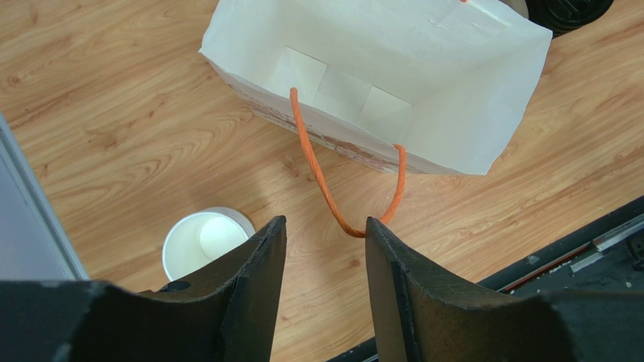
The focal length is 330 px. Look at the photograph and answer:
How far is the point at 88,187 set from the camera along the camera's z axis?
1.492ft

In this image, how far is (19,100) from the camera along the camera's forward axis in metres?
0.44

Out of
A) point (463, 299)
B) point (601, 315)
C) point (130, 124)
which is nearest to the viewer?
point (601, 315)

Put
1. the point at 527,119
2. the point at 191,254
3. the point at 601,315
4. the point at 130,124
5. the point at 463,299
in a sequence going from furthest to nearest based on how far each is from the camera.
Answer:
the point at 527,119 → the point at 130,124 → the point at 191,254 → the point at 463,299 → the point at 601,315

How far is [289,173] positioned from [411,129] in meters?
0.18

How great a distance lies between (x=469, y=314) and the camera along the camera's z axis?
0.04 metres

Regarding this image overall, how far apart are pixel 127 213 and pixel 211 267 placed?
45.1 cm

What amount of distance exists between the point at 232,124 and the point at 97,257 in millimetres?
267

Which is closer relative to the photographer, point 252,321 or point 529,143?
point 252,321

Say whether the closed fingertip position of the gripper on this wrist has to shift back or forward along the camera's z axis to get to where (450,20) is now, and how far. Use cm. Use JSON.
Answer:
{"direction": "forward", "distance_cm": 10.4}

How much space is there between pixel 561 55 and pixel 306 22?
42.1 centimetres

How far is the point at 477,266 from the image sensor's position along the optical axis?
19.98 inches

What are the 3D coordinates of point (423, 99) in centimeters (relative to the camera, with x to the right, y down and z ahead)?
(13.2, -11.5, 44.3)

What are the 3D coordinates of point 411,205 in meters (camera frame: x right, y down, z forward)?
(0.129, 0.032, 0.496)

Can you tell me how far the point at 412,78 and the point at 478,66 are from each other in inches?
4.01

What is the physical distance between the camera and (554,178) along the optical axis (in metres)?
0.52

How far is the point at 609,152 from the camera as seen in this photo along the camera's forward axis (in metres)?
0.52

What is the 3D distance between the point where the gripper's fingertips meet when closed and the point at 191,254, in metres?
0.28

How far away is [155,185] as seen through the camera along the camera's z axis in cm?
46.3

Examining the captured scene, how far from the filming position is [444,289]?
7.1 centimetres

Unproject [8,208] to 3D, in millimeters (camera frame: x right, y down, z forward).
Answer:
(-448, 34, 456)

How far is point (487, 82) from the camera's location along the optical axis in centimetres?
27.2

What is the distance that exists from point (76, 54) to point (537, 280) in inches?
30.13

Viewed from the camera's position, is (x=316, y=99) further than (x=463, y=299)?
Yes

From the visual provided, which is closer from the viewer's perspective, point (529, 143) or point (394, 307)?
point (394, 307)

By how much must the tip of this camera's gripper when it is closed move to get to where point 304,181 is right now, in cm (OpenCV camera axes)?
(-3.2, -2.2, 33.2)

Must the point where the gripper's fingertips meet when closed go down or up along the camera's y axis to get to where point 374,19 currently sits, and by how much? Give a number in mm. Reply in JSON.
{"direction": "up", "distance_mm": 174}
